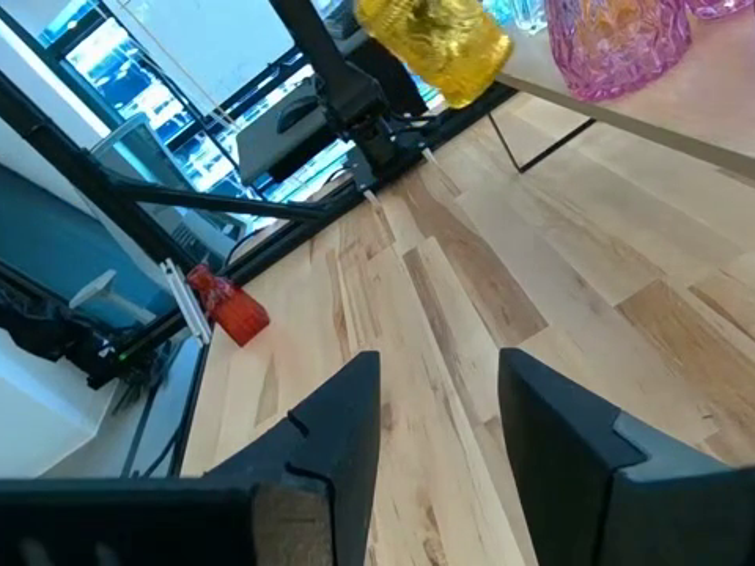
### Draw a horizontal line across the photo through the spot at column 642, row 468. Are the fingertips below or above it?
The fingertips appear above the spot at column 642, row 468 in the photo.

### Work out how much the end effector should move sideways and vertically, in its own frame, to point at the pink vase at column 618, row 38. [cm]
It's 10.7 centimetres right and 8.3 centimetres up in the gripper's frame.

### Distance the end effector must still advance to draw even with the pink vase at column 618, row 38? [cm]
It's 19.8 centimetres.

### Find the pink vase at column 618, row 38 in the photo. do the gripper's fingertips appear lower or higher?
In the photo, the gripper's fingertips appear lower than the pink vase at column 618, row 38.

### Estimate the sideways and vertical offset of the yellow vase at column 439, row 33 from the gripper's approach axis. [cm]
It's 1.9 centimetres right and 9.3 centimetres up.

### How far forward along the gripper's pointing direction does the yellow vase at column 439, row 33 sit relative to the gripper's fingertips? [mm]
About 281 millimetres, forward only.

